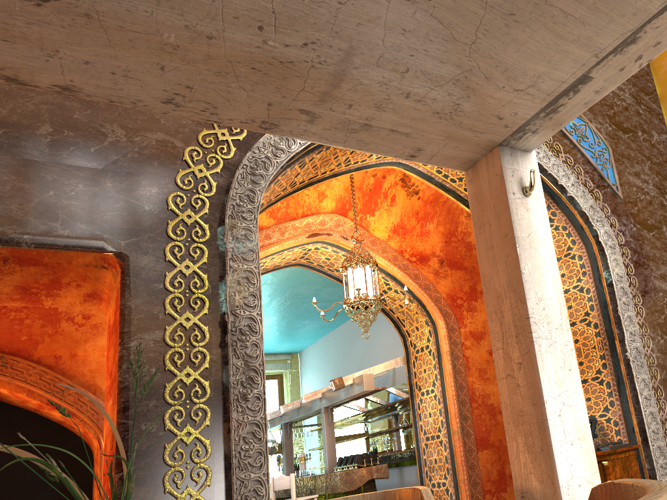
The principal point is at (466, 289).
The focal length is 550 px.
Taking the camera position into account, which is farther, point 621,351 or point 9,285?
point 621,351

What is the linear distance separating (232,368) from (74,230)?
1.20 meters

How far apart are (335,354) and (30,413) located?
7230mm

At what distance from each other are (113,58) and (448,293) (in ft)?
23.8

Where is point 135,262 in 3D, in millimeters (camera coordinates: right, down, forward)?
(-2006, -163, 3345)

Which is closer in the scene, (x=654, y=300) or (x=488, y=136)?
(x=488, y=136)

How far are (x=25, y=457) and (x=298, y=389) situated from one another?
14.2 m

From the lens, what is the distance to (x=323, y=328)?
42.2 ft

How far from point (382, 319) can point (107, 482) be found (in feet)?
25.8

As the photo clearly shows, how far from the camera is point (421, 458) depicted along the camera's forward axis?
8.68 metres

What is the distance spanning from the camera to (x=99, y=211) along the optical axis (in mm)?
3322

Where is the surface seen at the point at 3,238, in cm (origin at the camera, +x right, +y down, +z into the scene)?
(-252, -28, 301)

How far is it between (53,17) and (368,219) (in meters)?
6.72

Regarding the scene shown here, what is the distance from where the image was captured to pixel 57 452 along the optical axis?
6.02 m

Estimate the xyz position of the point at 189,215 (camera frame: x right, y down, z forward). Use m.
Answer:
(-1.82, -0.49, 3.62)

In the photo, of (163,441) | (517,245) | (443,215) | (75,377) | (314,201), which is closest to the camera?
(517,245)

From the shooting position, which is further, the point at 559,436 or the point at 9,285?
the point at 9,285

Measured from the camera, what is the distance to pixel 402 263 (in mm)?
8364

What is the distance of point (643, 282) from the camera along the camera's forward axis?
20.6ft

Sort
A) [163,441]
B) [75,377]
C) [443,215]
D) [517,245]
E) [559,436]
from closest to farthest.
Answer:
[559,436]
[517,245]
[163,441]
[75,377]
[443,215]

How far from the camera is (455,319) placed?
8610 mm

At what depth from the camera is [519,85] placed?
195 centimetres

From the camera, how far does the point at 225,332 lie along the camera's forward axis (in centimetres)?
352
